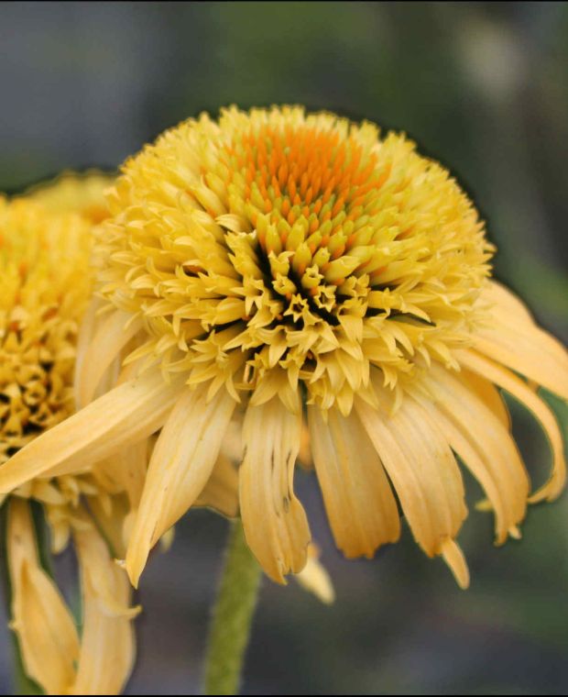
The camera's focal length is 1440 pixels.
What's the distance from my viewpoint to the blurred yellow flower at (75, 193)?
Answer:
The camera is separated from the blurred yellow flower at (75, 193) by 25.8 centimeters.
What depth would a depth sensor at the camera report for the pale yellow ray petal at (178, 469)?
Answer:
The z-distance from the camera to the pale yellow ray petal at (178, 469) is 18.1 centimeters.
Need depth of the spiky center disc at (293, 253) from the camera.
Answer:
The depth of the spiky center disc at (293, 253) is 18.7 centimeters.
Estimate depth: pixel (413, 304).
Answer:
In this image, the depth of pixel (413, 304) is roughly 19.1 centimeters.
